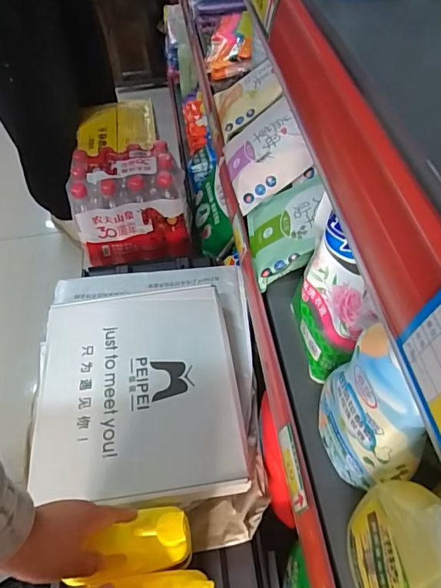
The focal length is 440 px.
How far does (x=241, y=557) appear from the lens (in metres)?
0.661

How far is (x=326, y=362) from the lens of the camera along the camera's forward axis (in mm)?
488

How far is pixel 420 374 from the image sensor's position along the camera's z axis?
0.148 metres

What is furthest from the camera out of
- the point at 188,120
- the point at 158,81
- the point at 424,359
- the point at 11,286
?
the point at 158,81

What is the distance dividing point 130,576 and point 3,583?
0.535 metres

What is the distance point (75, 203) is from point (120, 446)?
0.533 metres

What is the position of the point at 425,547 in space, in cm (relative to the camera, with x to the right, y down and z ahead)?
(13.8, 17.1, 29.6)

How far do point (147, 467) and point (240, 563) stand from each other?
20.3 centimetres

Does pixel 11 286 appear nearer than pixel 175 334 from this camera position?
No

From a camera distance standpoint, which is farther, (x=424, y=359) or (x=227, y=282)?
(x=227, y=282)

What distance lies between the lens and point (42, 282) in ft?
5.415

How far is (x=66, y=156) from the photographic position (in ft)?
4.130

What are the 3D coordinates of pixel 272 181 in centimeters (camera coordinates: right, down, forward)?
(7.9, -17.2, 67.4)

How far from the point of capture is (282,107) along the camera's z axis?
68.1 centimetres

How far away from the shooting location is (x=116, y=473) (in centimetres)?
62.9

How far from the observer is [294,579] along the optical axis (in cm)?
55.3

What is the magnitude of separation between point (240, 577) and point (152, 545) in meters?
0.247

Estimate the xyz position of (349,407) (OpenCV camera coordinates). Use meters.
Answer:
(0.112, 0.100, 0.385)

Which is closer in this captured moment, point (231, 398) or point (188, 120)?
point (231, 398)

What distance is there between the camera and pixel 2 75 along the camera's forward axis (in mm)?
1067

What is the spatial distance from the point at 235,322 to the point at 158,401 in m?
0.221

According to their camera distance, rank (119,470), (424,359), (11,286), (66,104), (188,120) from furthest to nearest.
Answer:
1. (11,286)
2. (188,120)
3. (66,104)
4. (119,470)
5. (424,359)

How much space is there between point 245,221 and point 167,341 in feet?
0.819
